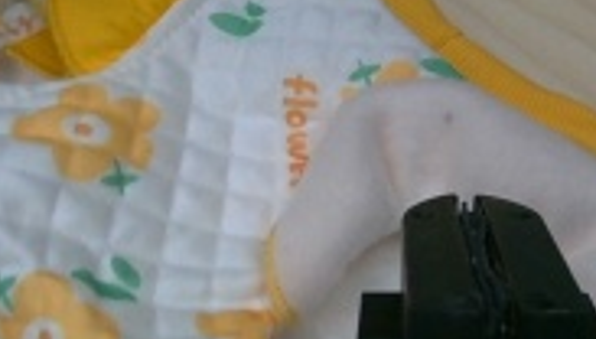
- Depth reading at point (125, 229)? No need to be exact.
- about 16 cm
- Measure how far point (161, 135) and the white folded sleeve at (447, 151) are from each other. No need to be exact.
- about 7 cm
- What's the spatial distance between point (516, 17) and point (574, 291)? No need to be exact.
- about 15 cm
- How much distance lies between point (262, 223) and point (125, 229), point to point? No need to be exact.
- about 3 cm
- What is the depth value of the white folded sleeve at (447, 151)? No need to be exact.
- about 16 cm
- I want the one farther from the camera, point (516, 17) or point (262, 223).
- point (516, 17)
